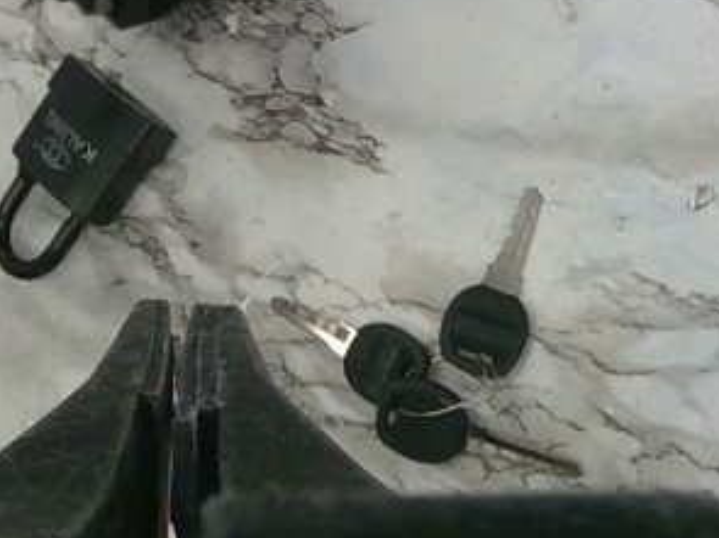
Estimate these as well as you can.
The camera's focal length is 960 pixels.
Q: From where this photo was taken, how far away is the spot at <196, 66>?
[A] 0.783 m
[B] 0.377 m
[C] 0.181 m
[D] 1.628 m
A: B
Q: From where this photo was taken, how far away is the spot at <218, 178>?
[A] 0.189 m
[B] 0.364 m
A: B
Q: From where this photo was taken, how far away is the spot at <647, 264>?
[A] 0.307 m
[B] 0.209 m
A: A
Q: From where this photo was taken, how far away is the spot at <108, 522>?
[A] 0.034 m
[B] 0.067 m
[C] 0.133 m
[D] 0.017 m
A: B
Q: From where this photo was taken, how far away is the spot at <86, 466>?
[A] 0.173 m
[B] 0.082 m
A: B
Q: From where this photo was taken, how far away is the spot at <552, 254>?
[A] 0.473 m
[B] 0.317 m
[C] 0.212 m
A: B
